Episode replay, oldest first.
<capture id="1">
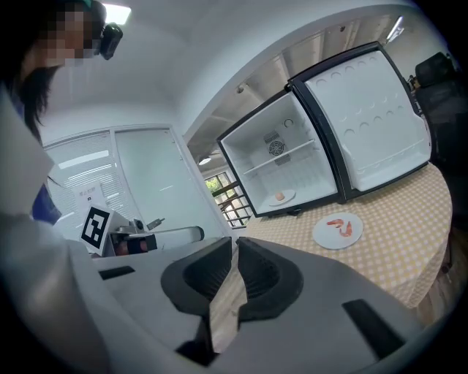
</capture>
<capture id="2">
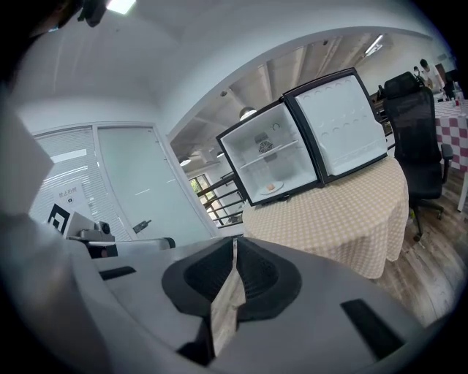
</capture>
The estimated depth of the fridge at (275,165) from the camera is 29.3 in.
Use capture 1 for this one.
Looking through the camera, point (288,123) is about 20.6 in away.
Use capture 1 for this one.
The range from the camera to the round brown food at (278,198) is 21.1 in.
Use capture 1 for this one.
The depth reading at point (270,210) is 20.3 in.
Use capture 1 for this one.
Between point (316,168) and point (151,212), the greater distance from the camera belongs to point (151,212).
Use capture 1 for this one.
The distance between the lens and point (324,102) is 9.2 in.
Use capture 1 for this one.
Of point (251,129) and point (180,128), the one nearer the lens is point (251,129).
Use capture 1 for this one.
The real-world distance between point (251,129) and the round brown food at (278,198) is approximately 14.8 in.
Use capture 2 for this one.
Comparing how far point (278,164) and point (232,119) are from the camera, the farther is point (232,119).
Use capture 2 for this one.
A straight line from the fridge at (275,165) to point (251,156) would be 7.1 in long.
